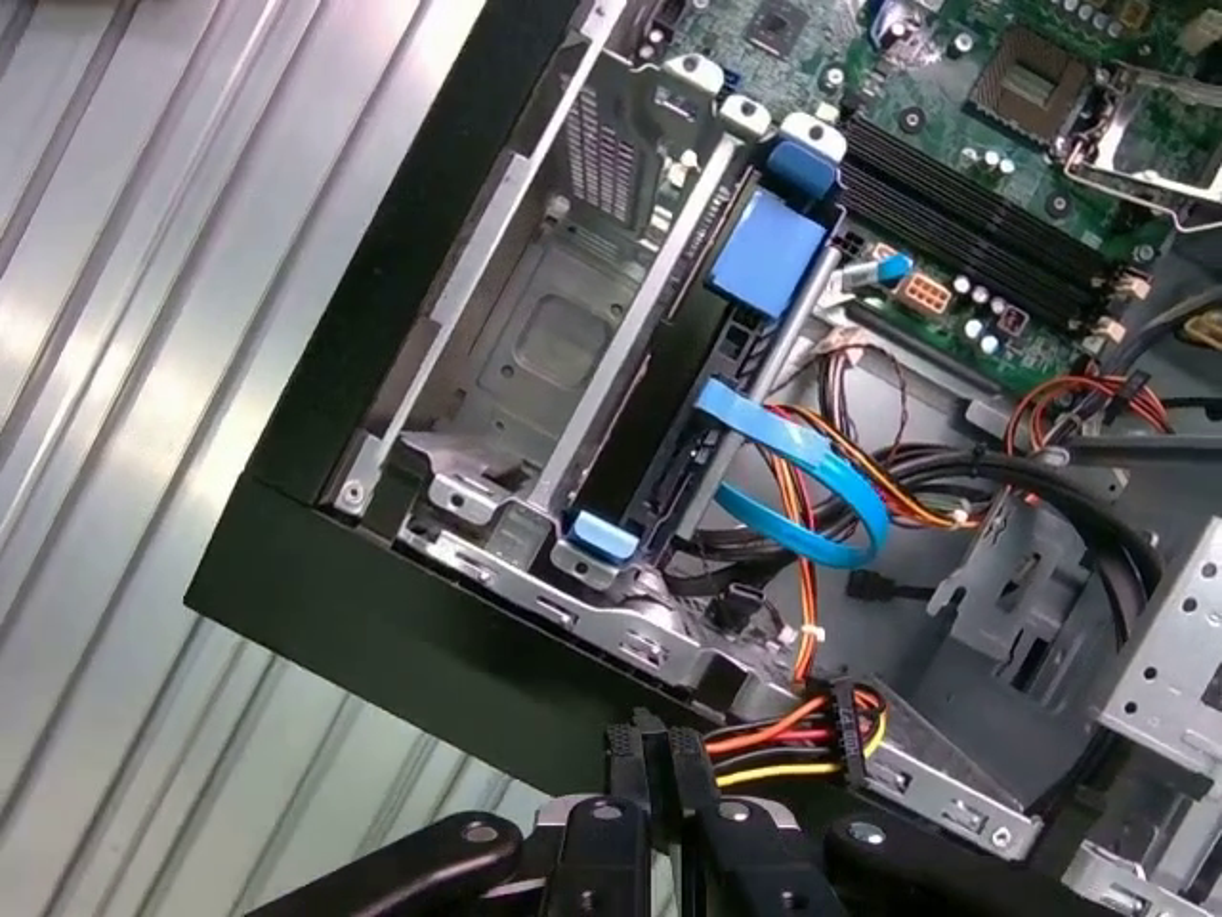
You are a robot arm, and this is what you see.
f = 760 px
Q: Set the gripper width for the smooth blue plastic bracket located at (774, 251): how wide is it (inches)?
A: 0.8 in.
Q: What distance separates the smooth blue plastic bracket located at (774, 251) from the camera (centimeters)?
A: 19.0 cm.
